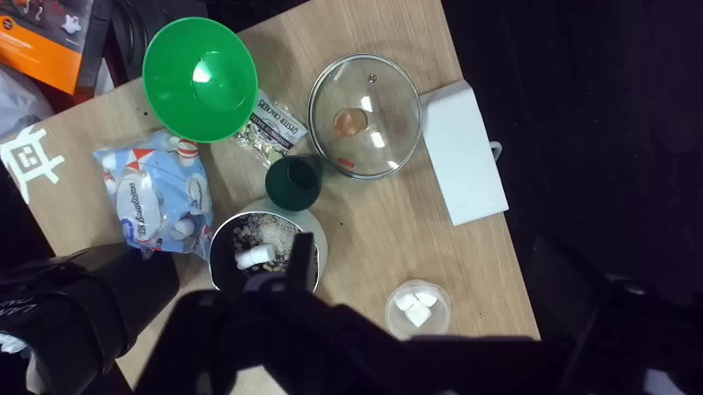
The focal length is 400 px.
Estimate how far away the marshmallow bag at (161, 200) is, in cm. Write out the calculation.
Physical size ≈ 17.6 cm
Endpoints: (142, 139), (177, 252)
Apparent size = √((177 - 142)² + (252 - 139)²) = 118 px
Distance = focal length · physical size / apparent size = 400 · 17.6 / 118 = 59.7 cm
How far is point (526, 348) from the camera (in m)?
0.093
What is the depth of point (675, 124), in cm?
125.7
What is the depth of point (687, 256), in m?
1.361
